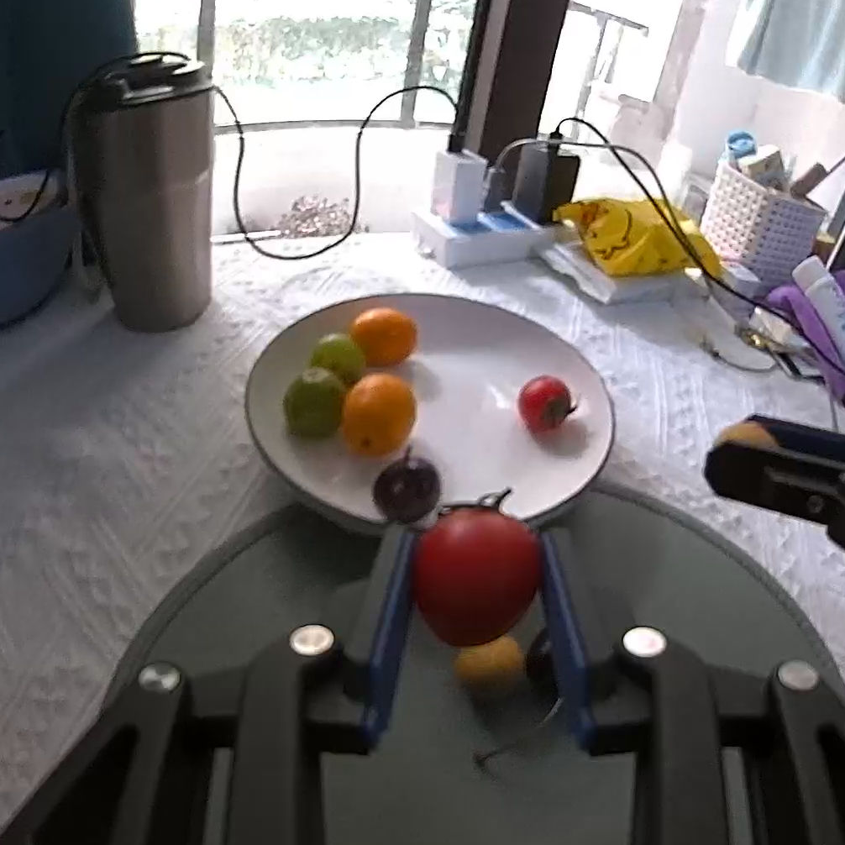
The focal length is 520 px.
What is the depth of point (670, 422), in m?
0.298
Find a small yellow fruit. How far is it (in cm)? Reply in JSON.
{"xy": [490, 663], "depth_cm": 15.6}
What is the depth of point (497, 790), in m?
0.139
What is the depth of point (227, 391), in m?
0.258
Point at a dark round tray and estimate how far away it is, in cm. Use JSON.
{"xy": [226, 632], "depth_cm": 16.4}
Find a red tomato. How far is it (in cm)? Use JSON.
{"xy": [475, 577], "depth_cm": 10.6}
